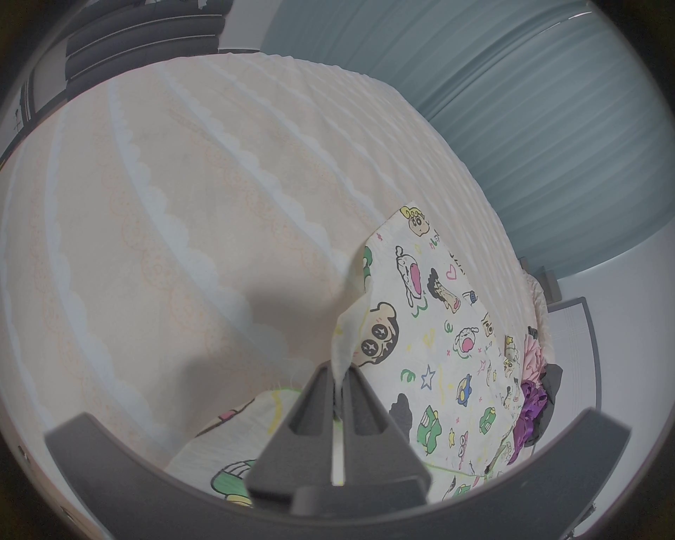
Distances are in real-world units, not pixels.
[request] Please estimate how far point (290, 366) lies from point (438, 397).
[reply] Just about 15.4 cm.
[request] what's the gap in depth from point (179, 205) to point (438, 397)
[reply] Close to 5.4 cm.
[request] Estimate depth: point (290, 366).
[reply] 9.7 cm or so.
